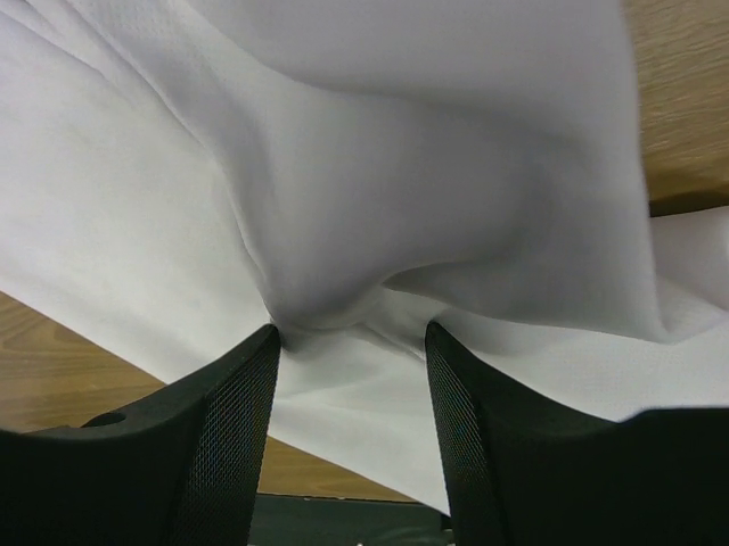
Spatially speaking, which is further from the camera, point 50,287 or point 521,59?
point 50,287

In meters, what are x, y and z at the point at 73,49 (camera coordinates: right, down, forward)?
(-0.072, -0.055, 0.108)

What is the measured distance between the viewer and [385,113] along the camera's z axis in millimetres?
99

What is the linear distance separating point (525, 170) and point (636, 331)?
59 millimetres

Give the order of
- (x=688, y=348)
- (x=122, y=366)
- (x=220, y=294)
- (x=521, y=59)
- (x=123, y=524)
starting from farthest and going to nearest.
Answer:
(x=122, y=366), (x=220, y=294), (x=688, y=348), (x=521, y=59), (x=123, y=524)

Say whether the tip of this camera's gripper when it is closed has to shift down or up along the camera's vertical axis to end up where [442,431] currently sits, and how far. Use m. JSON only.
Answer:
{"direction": "down", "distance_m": 0.022}

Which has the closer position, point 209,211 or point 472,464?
point 472,464

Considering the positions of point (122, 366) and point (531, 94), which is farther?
point (122, 366)

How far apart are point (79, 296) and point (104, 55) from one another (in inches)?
4.29

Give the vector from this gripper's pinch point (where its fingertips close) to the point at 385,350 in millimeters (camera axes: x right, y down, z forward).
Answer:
(12, 6, 3)

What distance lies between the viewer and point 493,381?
3.71 inches

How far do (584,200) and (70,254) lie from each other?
0.559ft

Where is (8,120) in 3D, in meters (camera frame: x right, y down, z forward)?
(-0.101, -0.044, 0.125)

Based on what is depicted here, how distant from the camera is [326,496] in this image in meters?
0.30

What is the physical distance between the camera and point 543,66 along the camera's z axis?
0.279 ft

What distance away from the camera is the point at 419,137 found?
10.2 centimetres

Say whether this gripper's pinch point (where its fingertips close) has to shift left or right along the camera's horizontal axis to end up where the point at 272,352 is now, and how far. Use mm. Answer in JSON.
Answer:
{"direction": "left", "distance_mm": 23}

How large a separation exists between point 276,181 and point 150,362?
0.423 ft

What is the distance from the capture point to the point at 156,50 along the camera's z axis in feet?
0.33

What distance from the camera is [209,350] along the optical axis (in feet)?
0.62

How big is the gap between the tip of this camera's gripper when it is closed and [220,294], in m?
0.05

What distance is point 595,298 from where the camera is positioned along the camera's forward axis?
0.12 meters

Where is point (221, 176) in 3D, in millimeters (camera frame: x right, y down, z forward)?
(-40, -27, 123)

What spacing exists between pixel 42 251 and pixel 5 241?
14 mm

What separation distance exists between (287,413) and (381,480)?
0.238 ft

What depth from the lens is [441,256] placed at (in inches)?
4.77

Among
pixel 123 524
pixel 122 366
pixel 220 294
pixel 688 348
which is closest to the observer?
pixel 123 524
